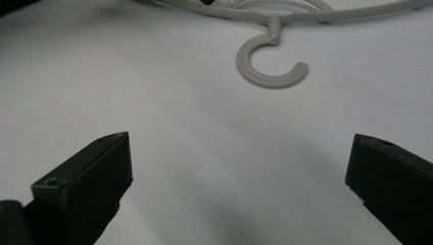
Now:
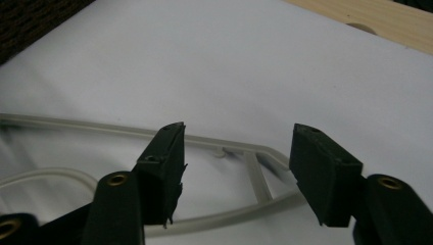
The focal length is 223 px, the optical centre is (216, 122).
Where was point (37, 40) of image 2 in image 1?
out of view
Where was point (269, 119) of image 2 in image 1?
[326, 28]
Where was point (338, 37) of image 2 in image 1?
out of view
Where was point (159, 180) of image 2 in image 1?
on the gripper
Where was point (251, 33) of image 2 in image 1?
out of view
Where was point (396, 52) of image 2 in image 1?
out of view
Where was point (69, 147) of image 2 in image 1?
[136, 41]
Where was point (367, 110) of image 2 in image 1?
[418, 25]
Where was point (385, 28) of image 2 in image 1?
out of view
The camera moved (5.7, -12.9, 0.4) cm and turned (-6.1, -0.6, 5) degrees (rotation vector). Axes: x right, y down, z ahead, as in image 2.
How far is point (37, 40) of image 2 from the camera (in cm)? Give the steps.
Match in image 1: out of view, so can't triangulate
Depth by eye ≈ 29.7 cm
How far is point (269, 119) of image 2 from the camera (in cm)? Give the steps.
Match in image 1: (326, 28)
Lens distortion: small
Corrected for the turn = (326, 28) rotated by (6.1, 0.6, -5) degrees = (325, -12)
Shift in y = -12 − 119 = -131 px
Pixels from centre = -12 − 122 = -134 px
Depth = (focal length × move down − pixels from centre × move ahead) / shift = (223 × (-12.9) − (-134) × 0.4) / (-131) = (-2876.7 − (-53.6)) / (-131) = -2823.1 / (-131) = 21.6 cm
